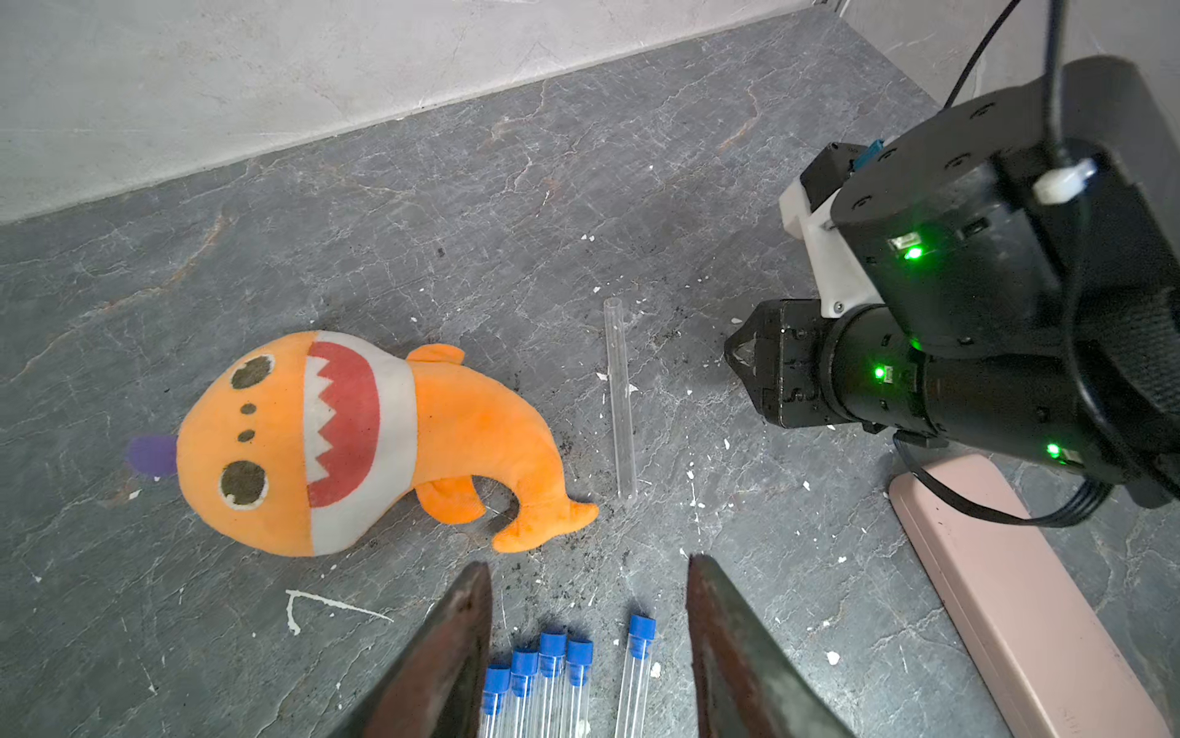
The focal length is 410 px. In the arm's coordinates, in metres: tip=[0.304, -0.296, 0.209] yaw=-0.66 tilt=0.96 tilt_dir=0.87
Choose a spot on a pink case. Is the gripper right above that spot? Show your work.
Pink case: pixel (1059, 678)
Spot straight below the gripper: (572, 586)
Gap right in the image ≈ 0.278 m
Gap up in the image ≈ -0.043 m
Image right, in the arm's axes = (cos(yaw), sin(yaw)) = (cos(-0.66), sin(-0.66)) = (0.790, -0.613)
Image up, in the arm's axes = (-sin(yaw), cos(yaw)) = (0.613, 0.790)
Move = gap right × image right + gap up × image up = 0.278 × (0.790, -0.613) + (-0.043) × (0.613, 0.790) = (0.193, -0.204) m
New position = tip + move = (0.304, -0.296) + (0.193, -0.204) = (0.497, -0.500) m
Length of the move = √(0.193² + (-0.204)²) = 0.281 m
Lined up (within 0.02 m)? 0.281 ≥ 0.02, so no
